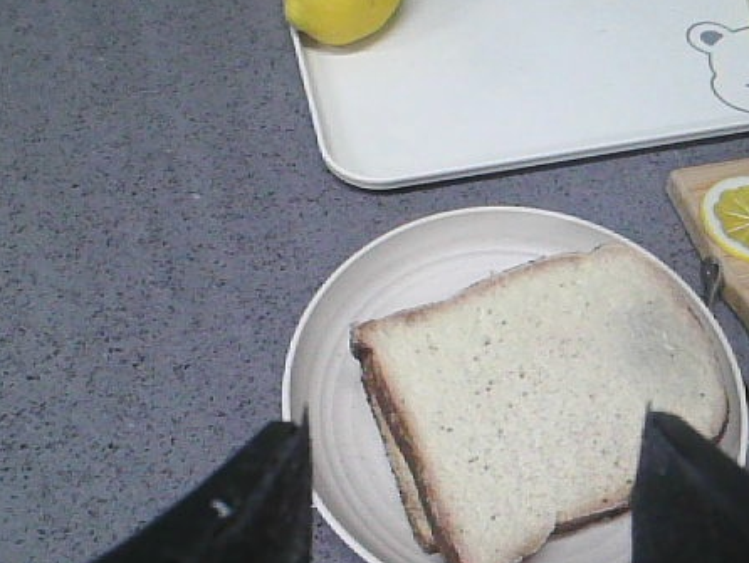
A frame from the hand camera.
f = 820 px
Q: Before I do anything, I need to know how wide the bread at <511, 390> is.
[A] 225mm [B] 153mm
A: B
